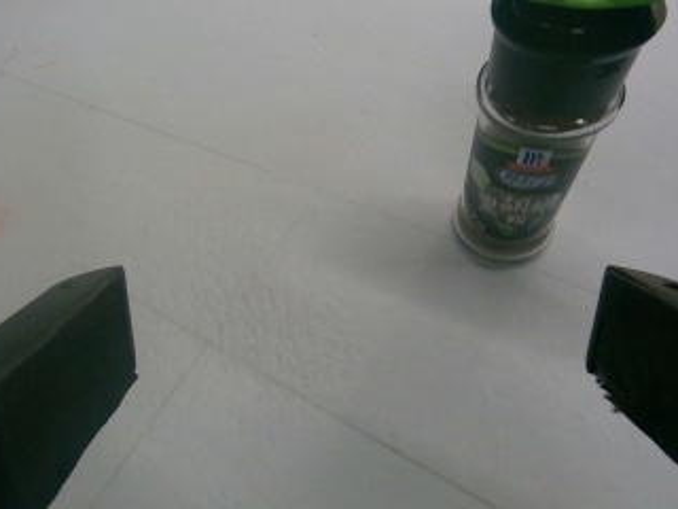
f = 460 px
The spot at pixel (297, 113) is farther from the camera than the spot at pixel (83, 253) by 4 cm.
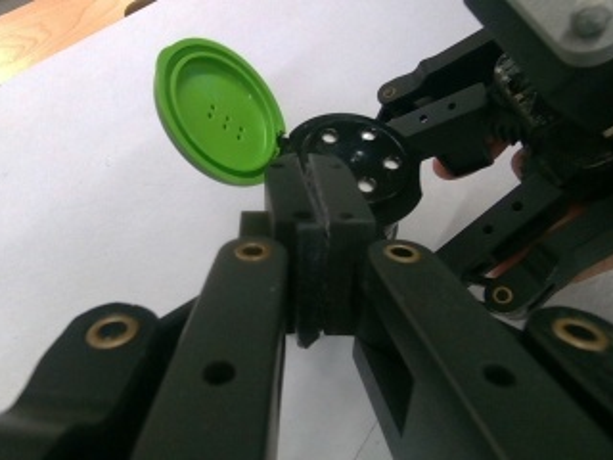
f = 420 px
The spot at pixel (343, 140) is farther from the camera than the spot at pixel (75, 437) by 8 cm.
